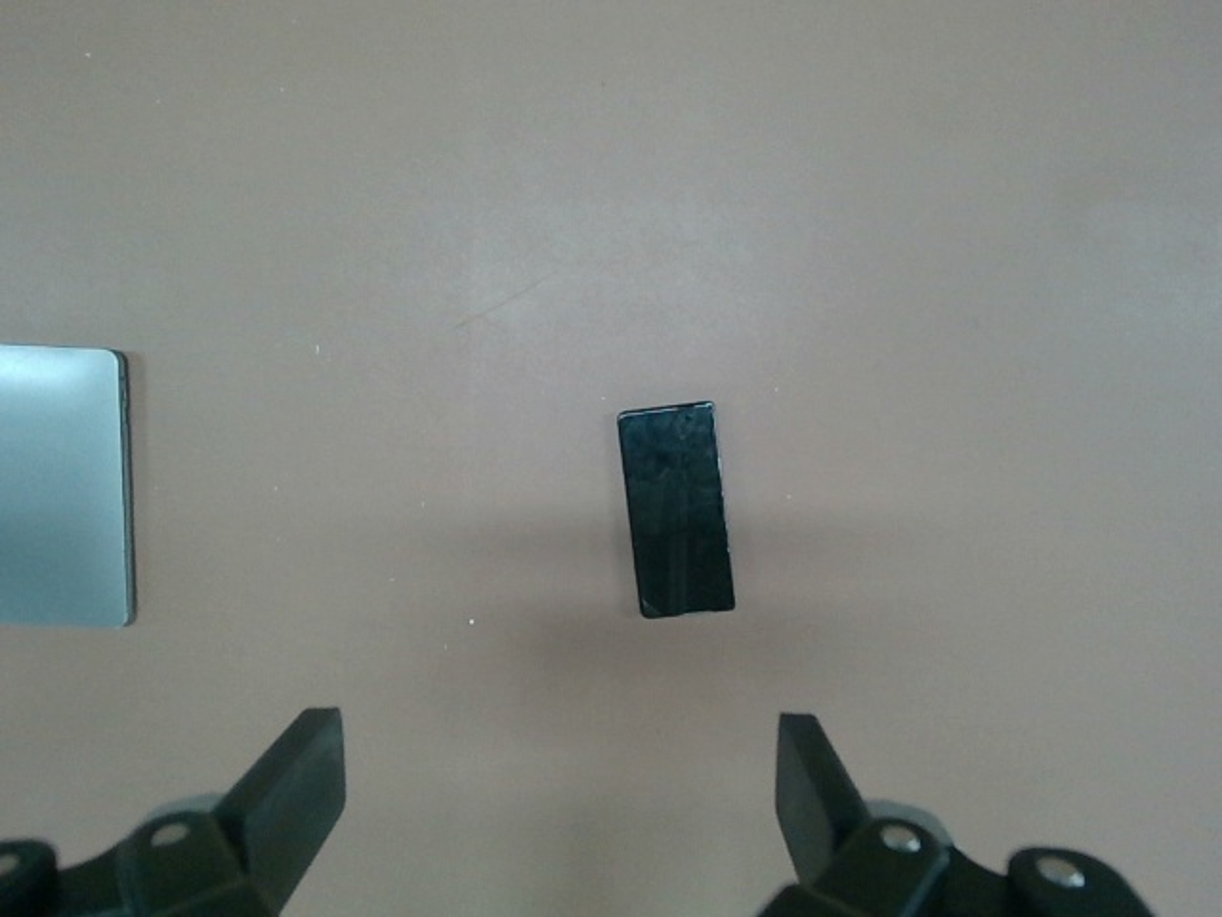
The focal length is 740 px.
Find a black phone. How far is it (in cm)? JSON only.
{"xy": [669, 444], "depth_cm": 54.1}
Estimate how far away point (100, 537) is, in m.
0.555
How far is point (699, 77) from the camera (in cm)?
51.8
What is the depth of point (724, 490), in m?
0.552
